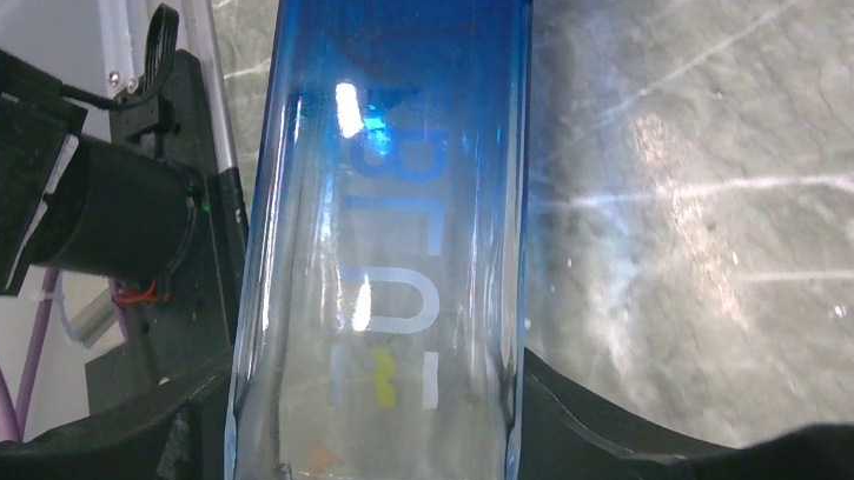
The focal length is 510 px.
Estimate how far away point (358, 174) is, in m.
0.11
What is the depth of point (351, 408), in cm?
10.1
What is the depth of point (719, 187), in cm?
16.5
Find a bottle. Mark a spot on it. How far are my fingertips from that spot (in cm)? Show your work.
Where the fingertips would meet: at (381, 342), depth ≈ 14.9 cm
Bottle: at (372, 426), depth ≈ 10.0 cm
Forward = object depth − fingertip depth = 10.0 − 14.9 = -4.9 cm
Right of the fingertips ≈ 0.0 cm
Down from the fingertips ≈ 1.1 cm
Total distance = √(forward² + right² + down²) = √((-4.9)² + 0.0² + 1.1²) = 5.0 cm
